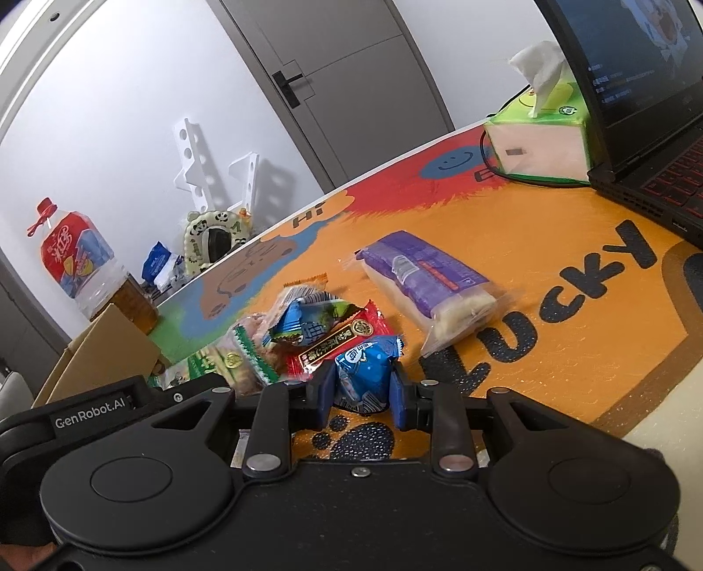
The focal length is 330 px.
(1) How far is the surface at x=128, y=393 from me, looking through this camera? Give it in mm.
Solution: 109 millimeters
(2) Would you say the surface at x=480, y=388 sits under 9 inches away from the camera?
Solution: yes
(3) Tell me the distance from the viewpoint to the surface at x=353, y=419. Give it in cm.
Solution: 17 centimeters
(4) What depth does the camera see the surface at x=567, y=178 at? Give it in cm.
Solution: 22 centimeters
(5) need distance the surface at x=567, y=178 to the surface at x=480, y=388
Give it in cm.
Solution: 20 centimeters
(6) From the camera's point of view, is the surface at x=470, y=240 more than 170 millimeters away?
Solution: yes
